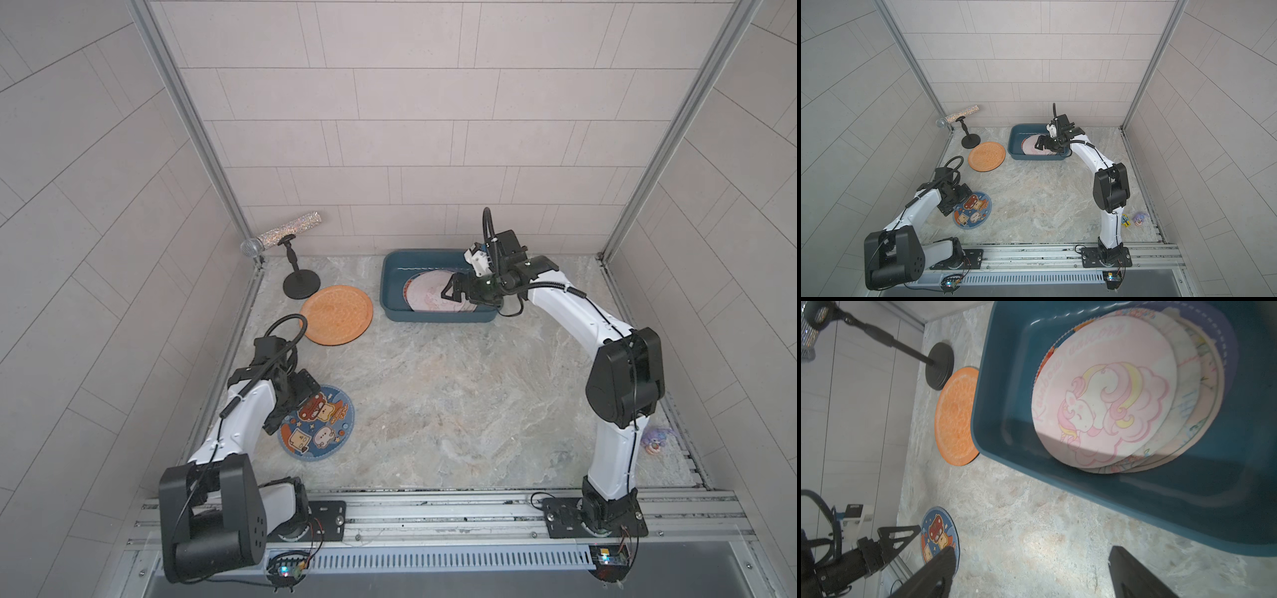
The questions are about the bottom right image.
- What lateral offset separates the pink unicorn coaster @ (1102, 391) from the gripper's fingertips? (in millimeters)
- Taken left-right from the claw, the pink unicorn coaster @ (1102, 391) is located 90 millimeters to the right.
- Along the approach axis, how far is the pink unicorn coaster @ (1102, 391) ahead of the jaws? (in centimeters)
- The approach depth from the fingertips to the pink unicorn coaster @ (1102, 391) is about 16.9 centimeters.
